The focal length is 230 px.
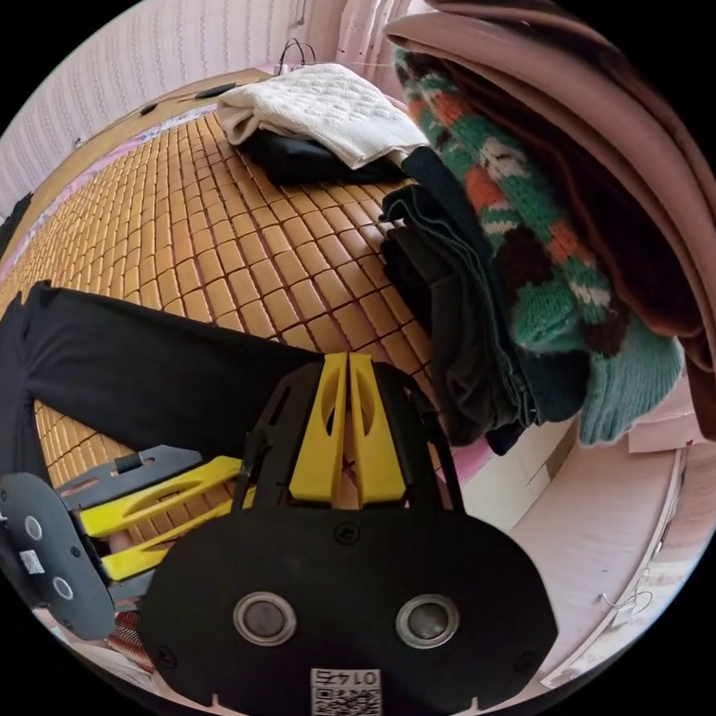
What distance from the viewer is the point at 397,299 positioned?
0.211m

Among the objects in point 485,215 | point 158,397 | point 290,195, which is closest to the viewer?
point 485,215

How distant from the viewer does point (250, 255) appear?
0.651 feet

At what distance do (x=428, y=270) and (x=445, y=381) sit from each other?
9.2 cm

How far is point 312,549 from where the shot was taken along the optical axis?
0.132 feet

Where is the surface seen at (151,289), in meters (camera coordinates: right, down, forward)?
(-0.216, -0.071, 0.170)

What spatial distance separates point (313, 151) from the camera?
0.186 m

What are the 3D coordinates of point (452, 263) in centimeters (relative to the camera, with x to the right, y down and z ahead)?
(7.6, -7.5, 16.5)

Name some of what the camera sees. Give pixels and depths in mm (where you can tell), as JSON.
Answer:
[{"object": "brown garment", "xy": [607, 144]}, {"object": "bamboo mat", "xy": [226, 225], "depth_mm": 203}, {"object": "black long sleeve", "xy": [137, 371]}, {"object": "folded white knit", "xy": [323, 108]}, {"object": "green patterned knit sweater", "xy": [542, 250]}]

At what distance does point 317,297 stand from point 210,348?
4.09 inches

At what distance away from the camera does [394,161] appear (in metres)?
0.232

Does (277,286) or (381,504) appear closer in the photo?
(381,504)

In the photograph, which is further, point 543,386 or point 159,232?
point 159,232

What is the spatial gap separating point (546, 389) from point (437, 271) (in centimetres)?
12.1

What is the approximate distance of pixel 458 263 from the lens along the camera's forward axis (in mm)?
161

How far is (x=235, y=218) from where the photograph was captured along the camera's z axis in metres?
0.207

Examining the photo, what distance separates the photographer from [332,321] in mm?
195

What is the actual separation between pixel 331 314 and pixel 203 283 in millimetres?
131
